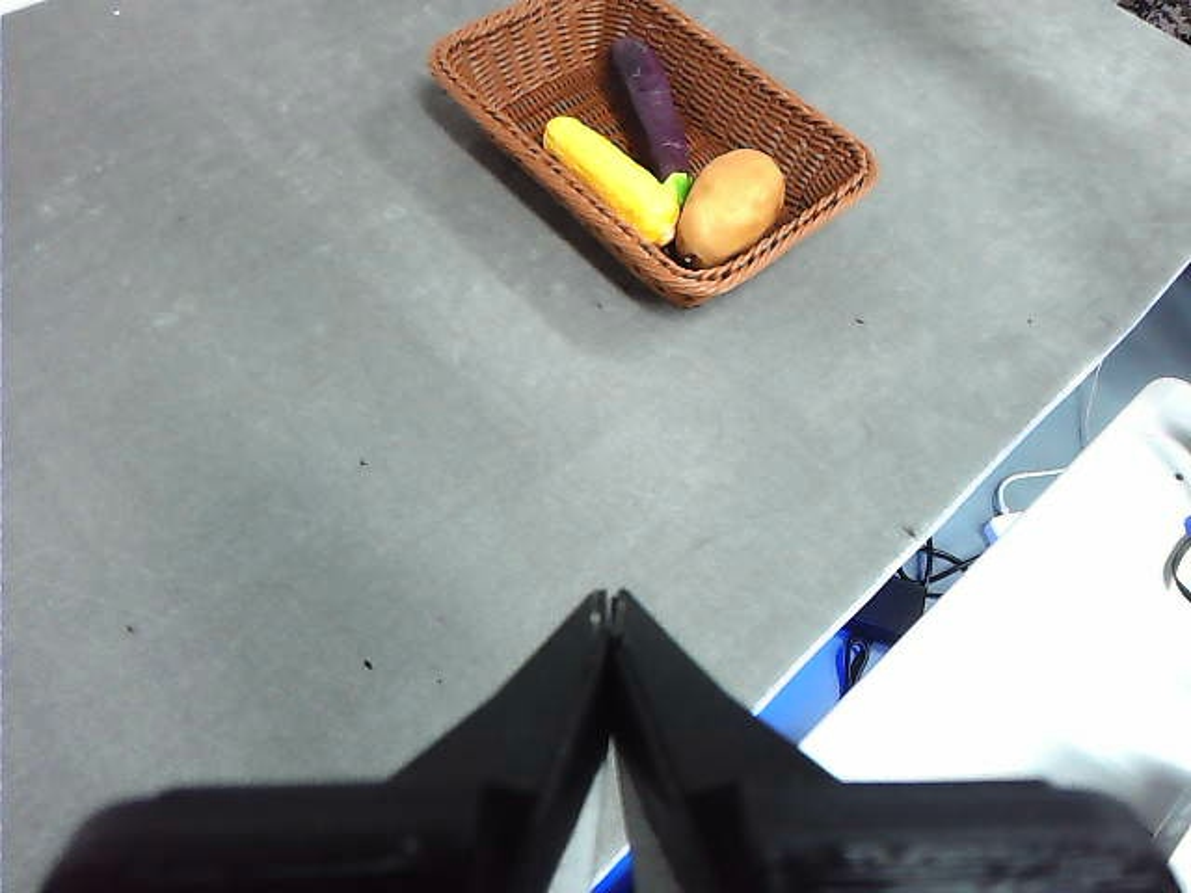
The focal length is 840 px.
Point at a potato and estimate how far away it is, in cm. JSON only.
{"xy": [728, 203], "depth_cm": 55.4}
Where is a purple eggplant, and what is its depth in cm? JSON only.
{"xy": [652, 105], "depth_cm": 62.2}
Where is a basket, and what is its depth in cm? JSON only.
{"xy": [531, 66], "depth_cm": 65.7}
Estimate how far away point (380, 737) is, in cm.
42.1
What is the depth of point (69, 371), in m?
0.513
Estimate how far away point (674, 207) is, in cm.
56.8
